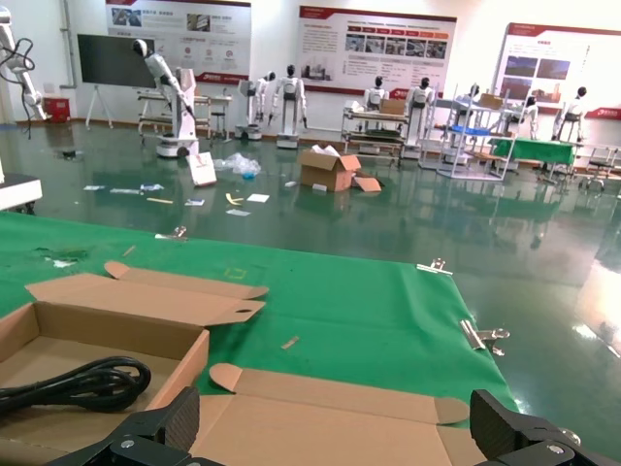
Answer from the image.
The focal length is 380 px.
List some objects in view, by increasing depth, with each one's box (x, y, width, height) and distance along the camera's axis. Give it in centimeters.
1. black coiled cable: [0, 356, 151, 61]; 40.6 cm
2. brown cardboard box: [190, 364, 295, 102]; 41.2 cm
3. brown cardboard box: [0, 262, 267, 203]; 48.9 cm
4. silver binder clip: [460, 319, 50, 37]; 59.2 cm
5. brown cardboard box: [298, 150, 63, 41]; 441.1 cm
6. clear plastic bag: [213, 152, 48, 24]; 515.7 cm
7. white humanoid robot: [133, 40, 66, 117]; 525.7 cm
8. brown cardboard box: [478, 93, 26, 17]; 574.6 cm
9. red and white poster: [495, 23, 126, 96]; 606.2 cm
10. white humanoid robot: [405, 78, 30, 74]; 662.2 cm
11. metal frame cart: [342, 106, 67, 61]; 666.3 cm
12. red and white poster: [298, 6, 159, 92]; 670.2 cm
13. black display screen: [78, 34, 77, 54]; 677.3 cm
14. brown cardboard box: [379, 99, 27, 17]; 682.2 cm
15. red and white poster: [106, 0, 145, 84]; 685.6 cm
16. white humanoid robot: [268, 65, 40, 84]; 694.7 cm
17. red box: [43, 97, 27, 26]; 698.7 cm
18. white humanoid robot: [235, 72, 41, 69]; 706.0 cm

